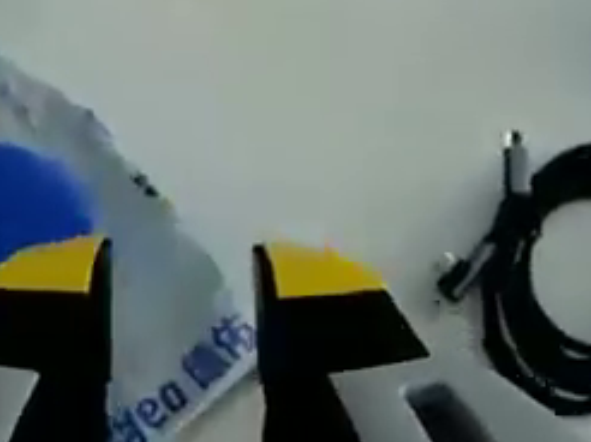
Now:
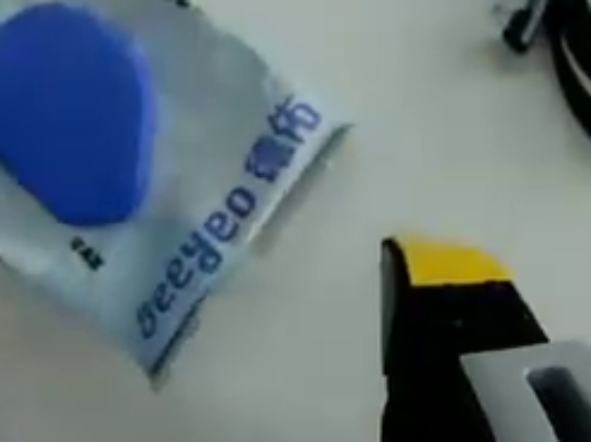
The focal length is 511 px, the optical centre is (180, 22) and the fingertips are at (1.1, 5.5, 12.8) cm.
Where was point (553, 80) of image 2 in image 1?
[479, 327]
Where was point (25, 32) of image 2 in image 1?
out of view
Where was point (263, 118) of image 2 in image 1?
[207, 327]
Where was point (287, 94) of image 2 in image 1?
[234, 312]
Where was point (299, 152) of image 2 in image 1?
[233, 368]
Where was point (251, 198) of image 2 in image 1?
[182, 396]
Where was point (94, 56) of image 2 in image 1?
[57, 214]
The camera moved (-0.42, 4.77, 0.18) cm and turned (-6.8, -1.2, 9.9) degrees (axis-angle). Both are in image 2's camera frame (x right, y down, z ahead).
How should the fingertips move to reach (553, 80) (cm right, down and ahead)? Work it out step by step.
Match in image 1: (479, 327)
Lens distortion: too large to triangulate
Depth ≈ 13.4 cm
Right of the camera ≈ 12.2 cm
Down from the camera ≈ 1.9 cm
From the fingertips = (right, down, depth) − fingertips = (12.2, 1.9, 13.4) − (1.1, 5.5, 12.8) = (11.1, -3.6, 0.6) cm
Would closing now pinch that exact spot? no
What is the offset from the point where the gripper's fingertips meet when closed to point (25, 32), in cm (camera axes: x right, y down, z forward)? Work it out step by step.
Match in image 1: out of view, so can't triangulate
Depth ≈ 21.3 cm
Right of the camera ≈ -6.7 cm
Down from the camera ≈ 0.4 cm
From the fingertips = (right, down, depth) − fingertips = (-6.7, 0.4, 21.3) − (1.1, 5.5, 12.8) = (-7.8, -5.1, 8.5) cm
Would closing now pinch that exact spot? no
